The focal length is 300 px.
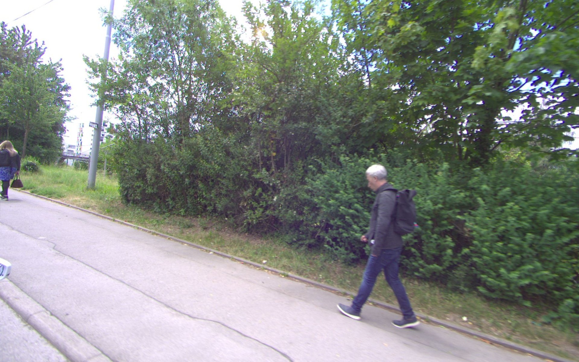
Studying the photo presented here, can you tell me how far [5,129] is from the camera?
2769 cm

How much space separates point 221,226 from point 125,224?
2.27 m

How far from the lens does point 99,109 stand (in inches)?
440

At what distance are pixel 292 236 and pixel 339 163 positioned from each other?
173 cm

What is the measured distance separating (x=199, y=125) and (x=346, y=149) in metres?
5.19

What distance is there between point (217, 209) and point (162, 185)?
1.64 metres

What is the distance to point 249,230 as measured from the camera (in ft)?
23.4

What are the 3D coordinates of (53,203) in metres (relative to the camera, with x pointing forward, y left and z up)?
(9.18, 7.31, -0.42)

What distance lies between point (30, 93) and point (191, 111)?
2110 cm

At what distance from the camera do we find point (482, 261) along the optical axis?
4210 mm

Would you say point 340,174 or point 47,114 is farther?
point 47,114

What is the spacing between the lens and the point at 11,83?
70.3 feet

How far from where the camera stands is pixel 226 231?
713cm

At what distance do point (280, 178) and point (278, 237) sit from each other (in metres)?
1.26

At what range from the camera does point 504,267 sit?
4.16 m

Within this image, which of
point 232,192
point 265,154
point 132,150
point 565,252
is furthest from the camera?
point 132,150

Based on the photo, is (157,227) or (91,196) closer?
(157,227)

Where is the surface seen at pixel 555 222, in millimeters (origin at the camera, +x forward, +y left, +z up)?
(3934, -3500, -419)

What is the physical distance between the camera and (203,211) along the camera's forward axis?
809 cm

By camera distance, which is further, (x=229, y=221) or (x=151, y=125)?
(x=151, y=125)

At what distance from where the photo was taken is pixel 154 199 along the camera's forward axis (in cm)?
897

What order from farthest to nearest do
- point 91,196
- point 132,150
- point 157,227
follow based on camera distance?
point 91,196
point 132,150
point 157,227

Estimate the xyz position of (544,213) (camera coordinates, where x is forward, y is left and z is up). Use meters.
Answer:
(3.85, -3.28, -0.30)
